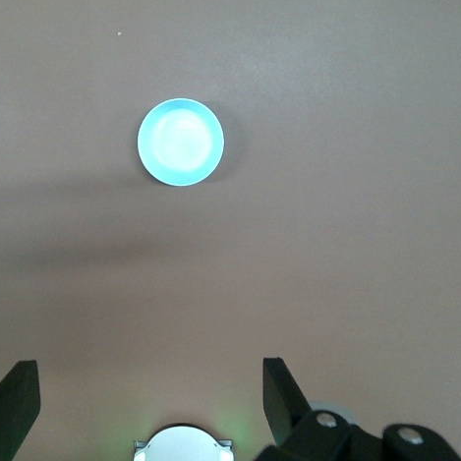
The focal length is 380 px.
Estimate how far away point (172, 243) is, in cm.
61.5
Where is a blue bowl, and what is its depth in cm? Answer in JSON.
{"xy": [181, 137], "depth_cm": 56.4}
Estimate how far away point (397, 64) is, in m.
0.525
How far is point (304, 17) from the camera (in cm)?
51.5
